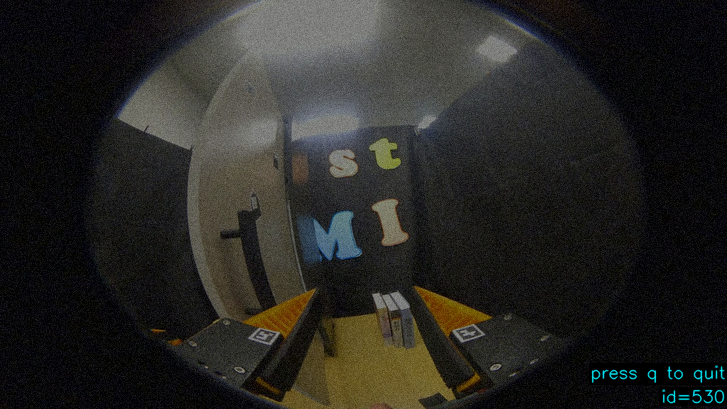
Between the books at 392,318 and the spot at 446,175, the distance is 31.8in.
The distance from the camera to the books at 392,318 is 18.9in.
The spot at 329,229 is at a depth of 38.4in.
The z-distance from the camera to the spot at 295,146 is 19.7in.
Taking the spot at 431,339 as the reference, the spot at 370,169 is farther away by 39.9in.
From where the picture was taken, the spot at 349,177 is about 42.0in away.
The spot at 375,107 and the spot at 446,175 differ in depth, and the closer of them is the spot at 446,175.
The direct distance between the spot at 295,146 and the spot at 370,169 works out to 25.2in.
